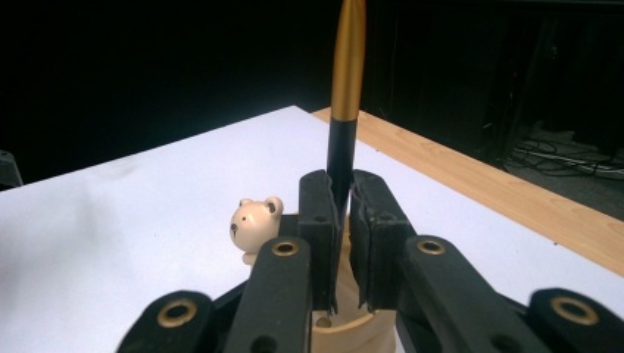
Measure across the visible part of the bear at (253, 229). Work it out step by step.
Actual span: about 3.1 cm
Edge pixels: (246, 264), (259, 202)
Apparent span = sqrt((259 - 246)^2 + (264 - 202)^2) = 63 px
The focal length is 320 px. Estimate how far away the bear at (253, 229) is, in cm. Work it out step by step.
Distance from the camera = focal length * actual span / apparent span = 320 * 3.1 / 63 = 15.7 cm
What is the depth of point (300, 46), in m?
0.863
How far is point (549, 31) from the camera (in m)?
1.097
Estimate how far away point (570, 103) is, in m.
1.612
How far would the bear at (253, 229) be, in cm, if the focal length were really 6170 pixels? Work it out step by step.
Distance from the camera = focal length * actual span / apparent span = 6170 * 3.1 / 63 = 303.6 cm
